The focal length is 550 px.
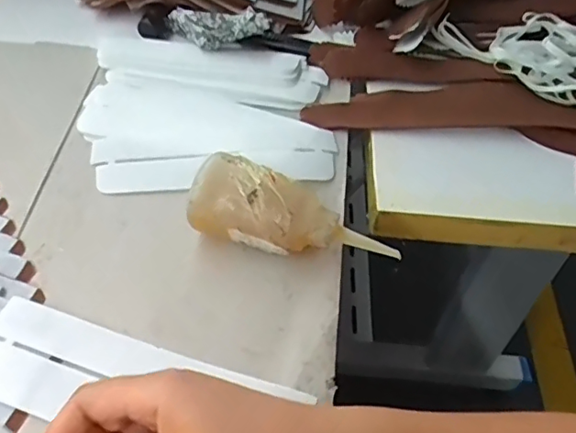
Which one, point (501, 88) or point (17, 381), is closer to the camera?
point (17, 381)

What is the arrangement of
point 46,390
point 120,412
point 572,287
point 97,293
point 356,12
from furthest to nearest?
point 572,287 > point 356,12 > point 97,293 > point 46,390 > point 120,412

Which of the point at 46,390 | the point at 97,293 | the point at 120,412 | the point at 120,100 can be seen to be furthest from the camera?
the point at 120,100

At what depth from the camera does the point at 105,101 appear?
55.4 centimetres

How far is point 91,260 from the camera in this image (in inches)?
17.17

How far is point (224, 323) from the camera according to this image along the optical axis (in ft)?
1.321

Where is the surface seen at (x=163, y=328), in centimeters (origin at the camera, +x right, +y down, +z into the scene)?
(-9.0, 8.1, 39.9)

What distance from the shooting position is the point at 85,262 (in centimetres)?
43.4

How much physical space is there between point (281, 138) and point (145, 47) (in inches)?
8.03

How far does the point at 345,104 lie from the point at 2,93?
353mm

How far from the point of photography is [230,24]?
1.913ft

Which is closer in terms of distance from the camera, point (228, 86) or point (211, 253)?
point (211, 253)

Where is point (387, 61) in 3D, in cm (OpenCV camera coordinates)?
(10.8, -16.9, 60.2)

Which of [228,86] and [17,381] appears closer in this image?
[17,381]

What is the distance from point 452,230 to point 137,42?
0.399 m

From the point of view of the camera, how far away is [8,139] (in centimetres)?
52.1

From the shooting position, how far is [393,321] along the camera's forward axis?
3.842 feet

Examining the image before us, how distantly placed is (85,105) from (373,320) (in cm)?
83.0

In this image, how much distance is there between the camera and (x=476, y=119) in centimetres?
55.5

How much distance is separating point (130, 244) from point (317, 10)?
397mm

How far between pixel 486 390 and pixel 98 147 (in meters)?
0.999

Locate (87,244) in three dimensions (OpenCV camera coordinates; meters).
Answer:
(-0.162, 0.023, 0.447)

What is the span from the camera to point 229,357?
0.387 metres
